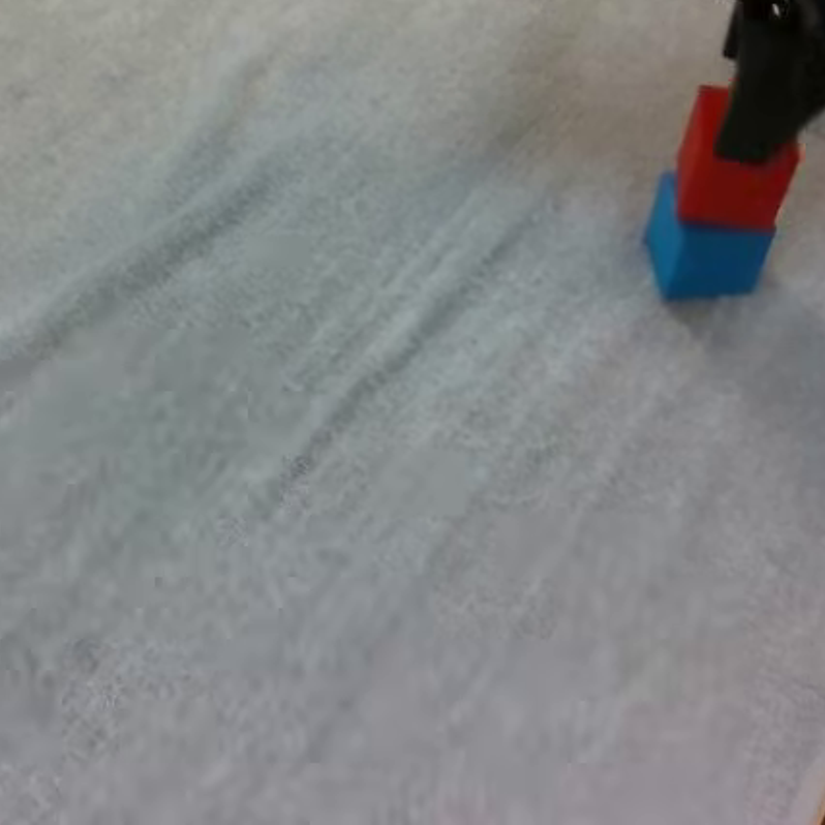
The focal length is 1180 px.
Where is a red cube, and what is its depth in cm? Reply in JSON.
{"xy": [725, 194], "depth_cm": 45.9}
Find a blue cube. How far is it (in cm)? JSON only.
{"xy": [703, 262], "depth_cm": 48.5}
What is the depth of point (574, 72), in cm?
58.4
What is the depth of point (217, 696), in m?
0.390
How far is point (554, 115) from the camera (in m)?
0.566
